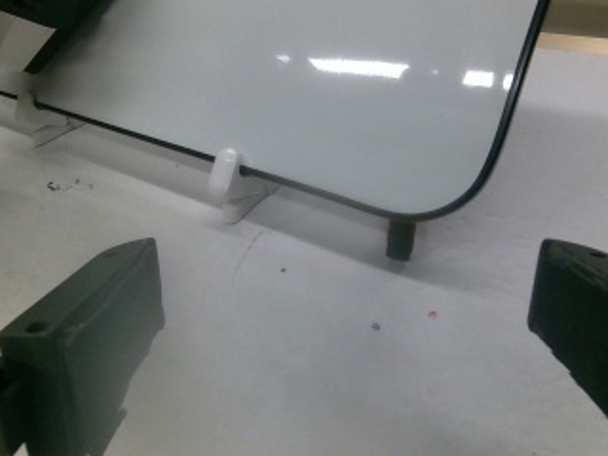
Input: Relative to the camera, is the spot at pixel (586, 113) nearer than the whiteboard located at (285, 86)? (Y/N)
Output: N
